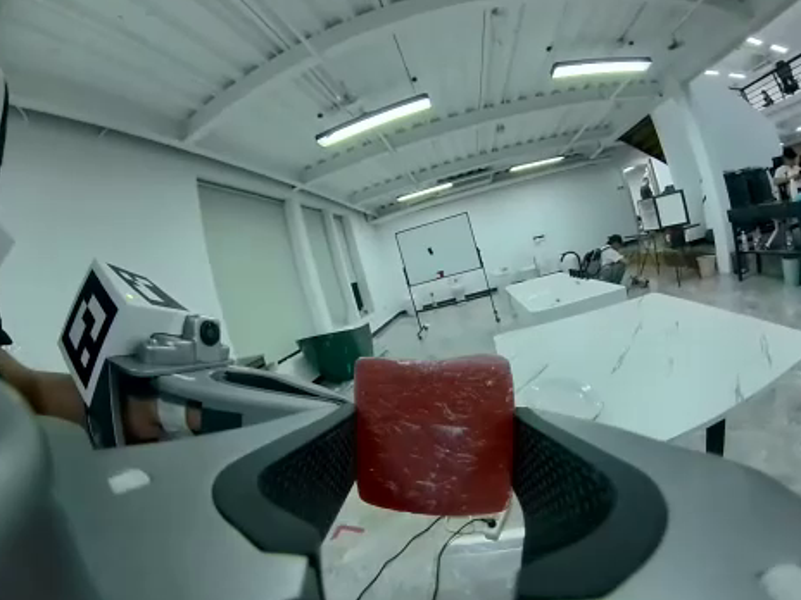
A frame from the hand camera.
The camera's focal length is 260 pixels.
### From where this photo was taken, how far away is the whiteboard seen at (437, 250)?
About 4.13 m from the camera.

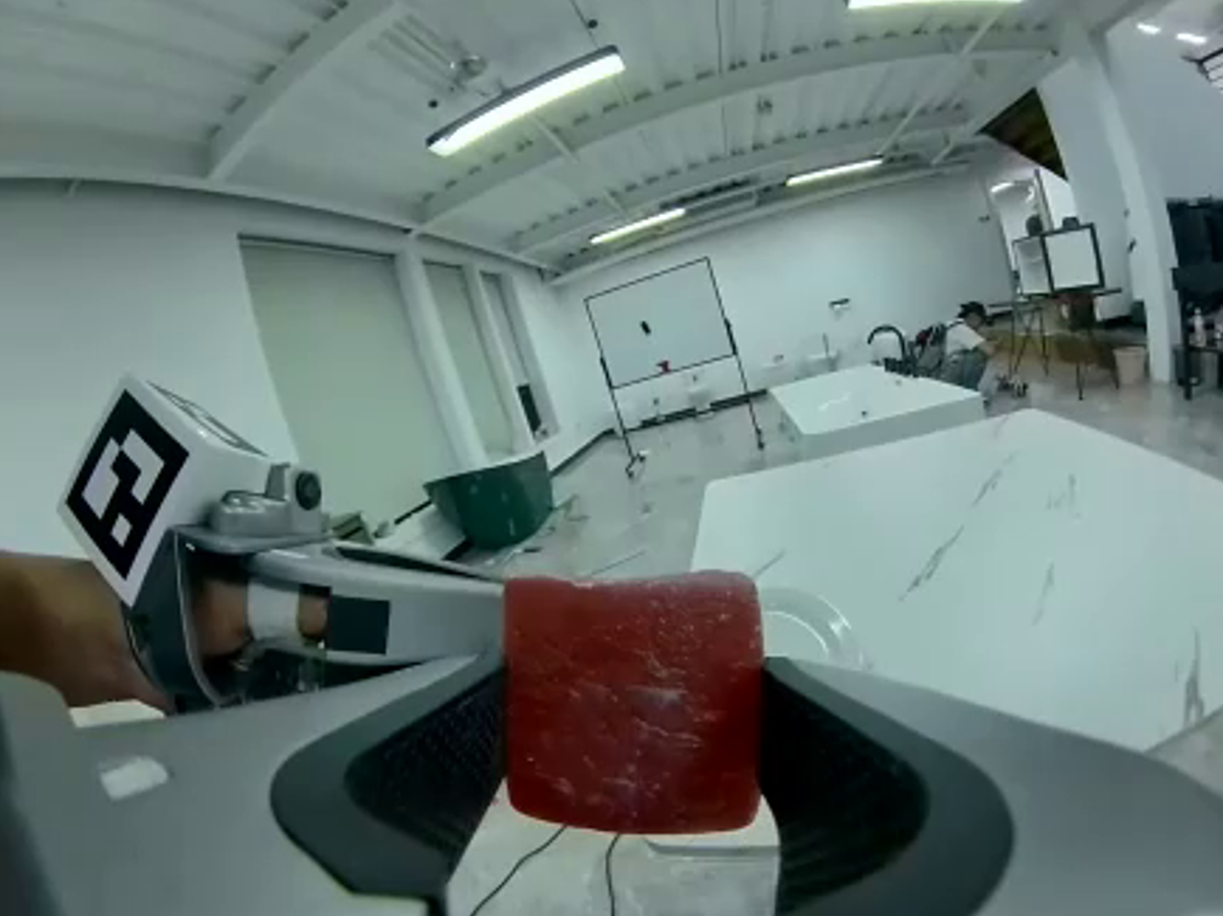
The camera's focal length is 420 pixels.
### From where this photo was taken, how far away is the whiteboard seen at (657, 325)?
About 3.84 m from the camera.

